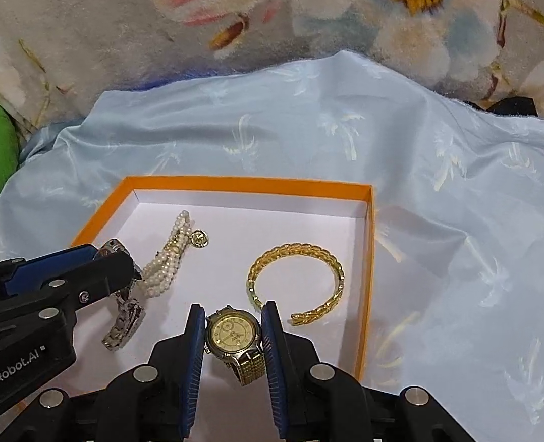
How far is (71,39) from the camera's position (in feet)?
0.949

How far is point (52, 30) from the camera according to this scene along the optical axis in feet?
0.892

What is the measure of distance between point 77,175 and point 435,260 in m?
0.366

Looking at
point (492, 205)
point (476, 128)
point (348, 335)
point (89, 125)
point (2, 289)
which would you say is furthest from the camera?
point (89, 125)

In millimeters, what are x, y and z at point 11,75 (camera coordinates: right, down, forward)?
(-399, -241, 324)

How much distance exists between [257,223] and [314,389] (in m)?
0.166

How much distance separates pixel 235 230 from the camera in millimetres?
231

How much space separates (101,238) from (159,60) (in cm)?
23.0

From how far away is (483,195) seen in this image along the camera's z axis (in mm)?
200

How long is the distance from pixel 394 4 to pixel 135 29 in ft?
0.913

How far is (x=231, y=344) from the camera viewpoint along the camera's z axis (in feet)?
0.371

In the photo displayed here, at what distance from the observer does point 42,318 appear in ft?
0.232

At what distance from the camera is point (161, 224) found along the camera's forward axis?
0.811ft

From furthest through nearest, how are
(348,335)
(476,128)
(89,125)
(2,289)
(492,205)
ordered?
(89,125) > (476,128) > (492,205) > (348,335) > (2,289)

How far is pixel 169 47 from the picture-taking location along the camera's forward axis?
0.308 meters

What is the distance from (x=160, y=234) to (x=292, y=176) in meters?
0.115

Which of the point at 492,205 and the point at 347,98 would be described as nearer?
the point at 492,205

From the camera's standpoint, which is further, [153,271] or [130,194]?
[130,194]

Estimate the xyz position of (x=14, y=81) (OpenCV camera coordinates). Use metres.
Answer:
(-0.398, -0.234, 0.333)

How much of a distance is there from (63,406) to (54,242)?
0.255 metres

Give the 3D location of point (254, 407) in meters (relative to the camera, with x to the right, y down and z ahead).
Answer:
(-0.007, 0.095, 0.139)

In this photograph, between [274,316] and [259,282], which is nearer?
[274,316]

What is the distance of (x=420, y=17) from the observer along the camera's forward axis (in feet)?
0.747
